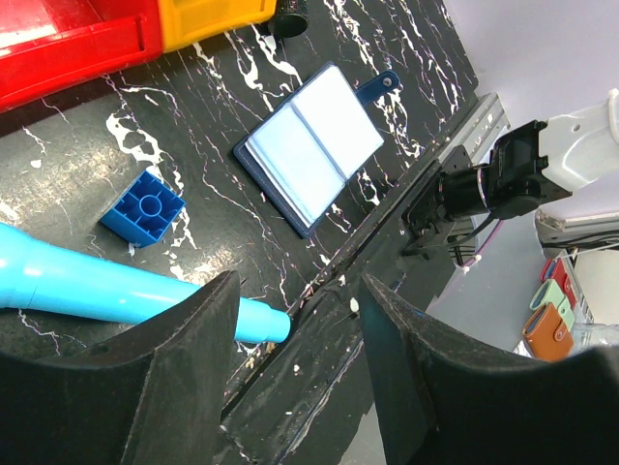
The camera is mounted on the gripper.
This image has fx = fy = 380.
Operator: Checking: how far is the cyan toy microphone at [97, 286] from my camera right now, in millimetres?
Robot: 208 millimetres
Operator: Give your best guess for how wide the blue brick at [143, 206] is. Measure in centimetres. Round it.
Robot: 3 centimetres
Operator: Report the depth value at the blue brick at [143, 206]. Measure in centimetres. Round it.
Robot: 23 centimetres
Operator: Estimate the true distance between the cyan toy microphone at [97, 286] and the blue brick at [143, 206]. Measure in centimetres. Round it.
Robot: 5 centimetres
